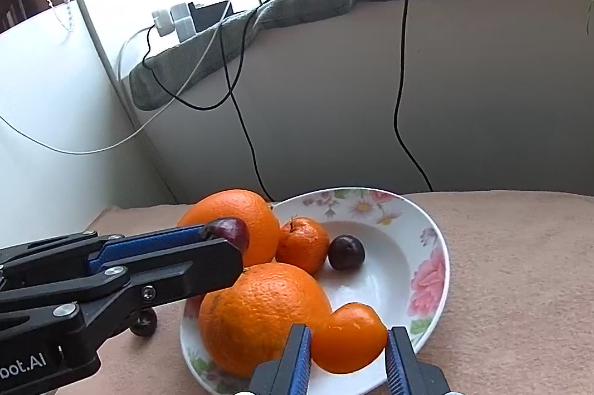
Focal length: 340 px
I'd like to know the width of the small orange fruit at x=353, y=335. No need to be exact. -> 3 cm
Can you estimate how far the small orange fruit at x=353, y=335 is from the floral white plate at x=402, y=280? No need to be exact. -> 10 cm
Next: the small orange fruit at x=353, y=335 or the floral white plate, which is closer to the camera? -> The small orange fruit
